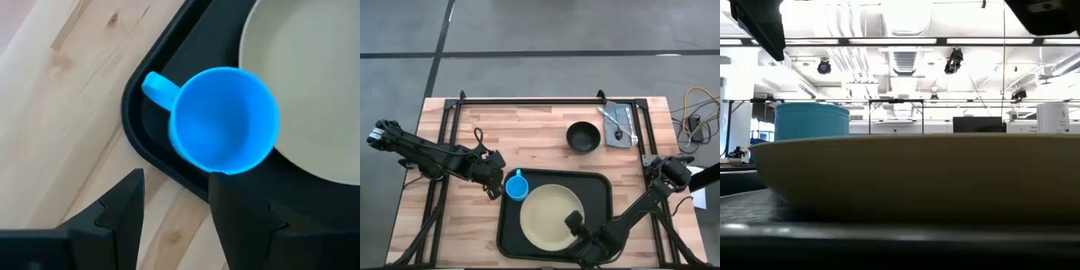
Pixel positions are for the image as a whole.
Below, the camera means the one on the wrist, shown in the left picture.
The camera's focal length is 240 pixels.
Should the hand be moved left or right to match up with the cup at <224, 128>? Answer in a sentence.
That's right.
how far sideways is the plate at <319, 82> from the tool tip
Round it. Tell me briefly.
Estimate: 19 cm to the right.
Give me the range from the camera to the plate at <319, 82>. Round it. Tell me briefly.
30 cm or so.
